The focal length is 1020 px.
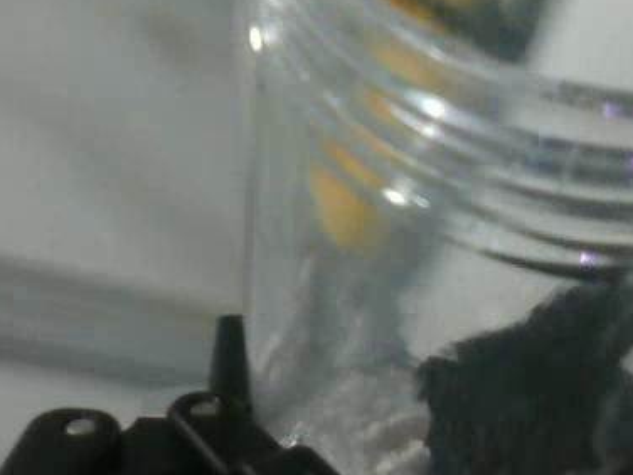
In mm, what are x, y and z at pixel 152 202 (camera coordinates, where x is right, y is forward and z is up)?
(-213, 1310, 44)

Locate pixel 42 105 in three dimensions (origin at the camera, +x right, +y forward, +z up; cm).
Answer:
(-38.1, 138.8, 18.4)

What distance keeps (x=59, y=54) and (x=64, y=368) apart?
718 millimetres

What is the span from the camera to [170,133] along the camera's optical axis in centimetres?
149.6

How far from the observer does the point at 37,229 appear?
114.6cm

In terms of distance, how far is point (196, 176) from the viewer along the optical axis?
4.674 feet

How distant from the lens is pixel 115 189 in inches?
51.00

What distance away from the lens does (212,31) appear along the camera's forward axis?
1.943 meters

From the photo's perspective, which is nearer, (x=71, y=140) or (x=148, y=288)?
(x=148, y=288)

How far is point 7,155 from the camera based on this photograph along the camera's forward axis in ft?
4.077

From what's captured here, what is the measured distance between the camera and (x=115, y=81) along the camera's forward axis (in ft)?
5.113

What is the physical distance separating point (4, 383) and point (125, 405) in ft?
0.417

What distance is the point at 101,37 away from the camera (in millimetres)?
1671

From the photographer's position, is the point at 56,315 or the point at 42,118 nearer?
the point at 56,315

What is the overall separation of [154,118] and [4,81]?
230 mm

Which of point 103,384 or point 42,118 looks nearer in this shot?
point 103,384

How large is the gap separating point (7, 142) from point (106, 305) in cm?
38.9

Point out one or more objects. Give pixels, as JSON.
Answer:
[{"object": "jar", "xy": [499, 194]}]
